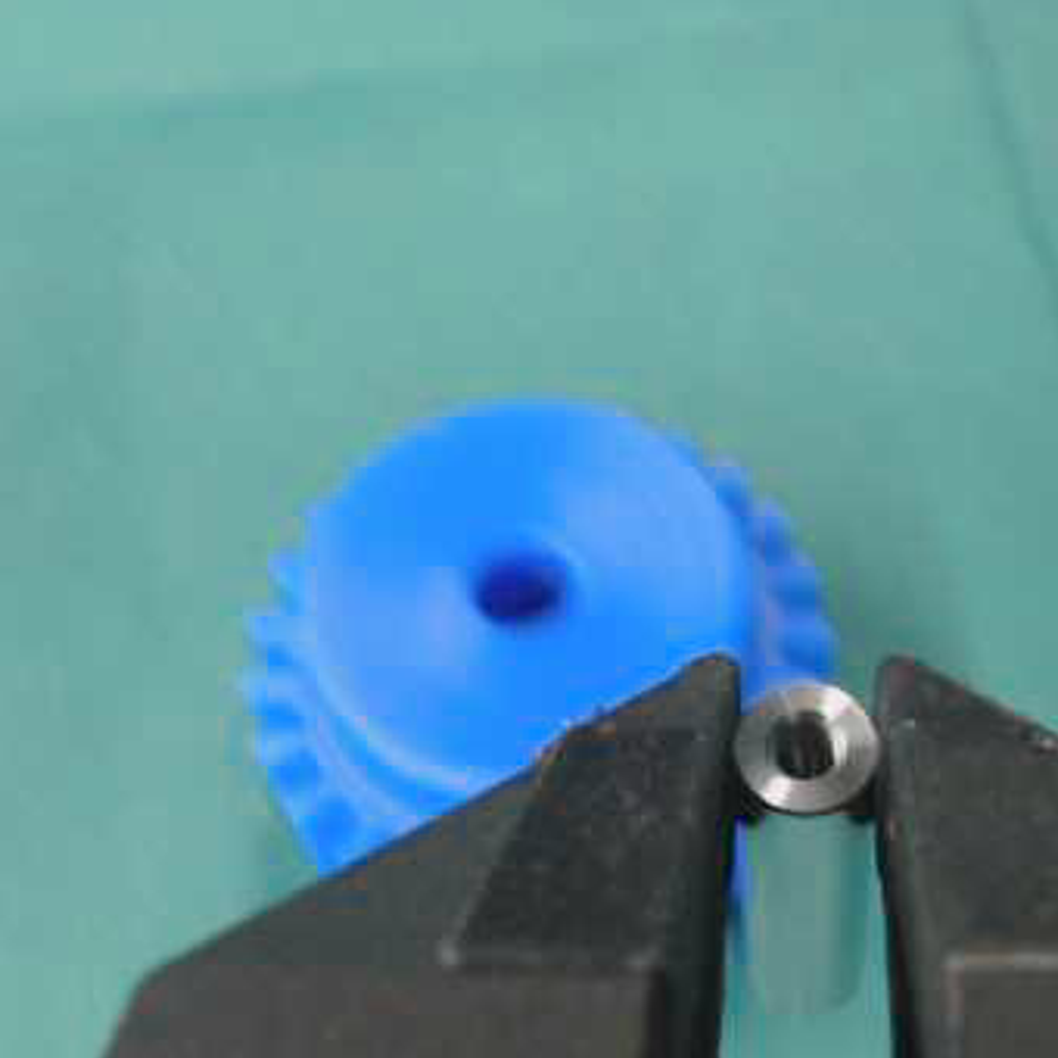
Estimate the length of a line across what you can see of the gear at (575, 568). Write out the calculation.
Actual size ≈ 7.5 cm
Edges: (246, 697), (756, 498)
Size in pixels = √((756 − 246)² + (697 − 498)²) = 547 px
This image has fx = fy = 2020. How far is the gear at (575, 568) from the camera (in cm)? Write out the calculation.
Distance from the camera = focal length × actual size ÷ size in pixels = 2020 × 7.5 ÷ 547 = 27.7 cm
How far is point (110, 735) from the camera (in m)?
0.301
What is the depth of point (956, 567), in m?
0.315
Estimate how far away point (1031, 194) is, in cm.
35.3
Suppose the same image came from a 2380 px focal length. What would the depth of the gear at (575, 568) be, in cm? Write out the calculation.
Distance from the camera = focal length × actual size ÷ size in pixels = 2380 × 7.5 ÷ 547 = 32.6 cm
